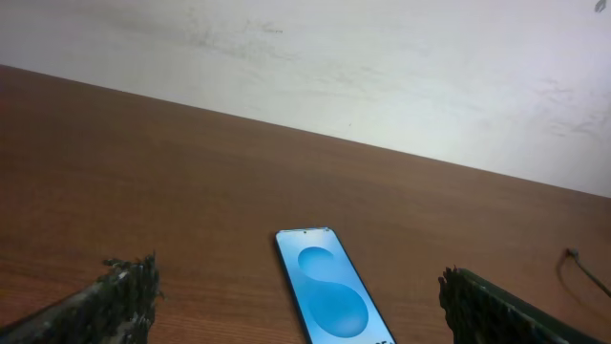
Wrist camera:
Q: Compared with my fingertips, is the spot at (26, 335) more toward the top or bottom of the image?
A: The spot at (26, 335) is nearer the bottom of the image than the fingertips.
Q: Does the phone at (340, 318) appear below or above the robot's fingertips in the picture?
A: In the picture, the phone at (340, 318) is below the robot's fingertips.
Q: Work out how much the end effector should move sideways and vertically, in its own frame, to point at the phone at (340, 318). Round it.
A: The in-plane displacement from the gripper axis to the phone at (340, 318) amounts to 3 centimeters right and 17 centimeters down.
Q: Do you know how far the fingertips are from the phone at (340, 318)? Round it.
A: From the end effector fingertips to the phone it is 21 centimeters.
